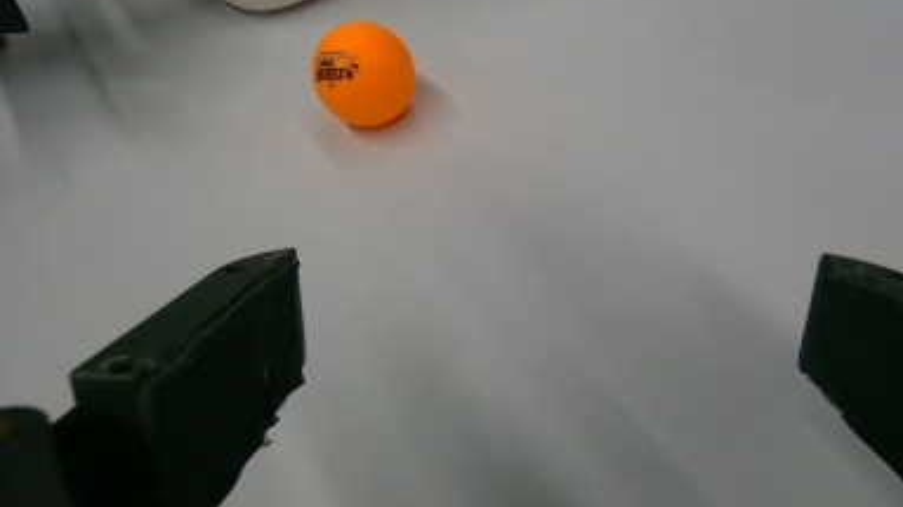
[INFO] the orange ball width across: 3.7 cm
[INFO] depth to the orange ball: 18.7 cm
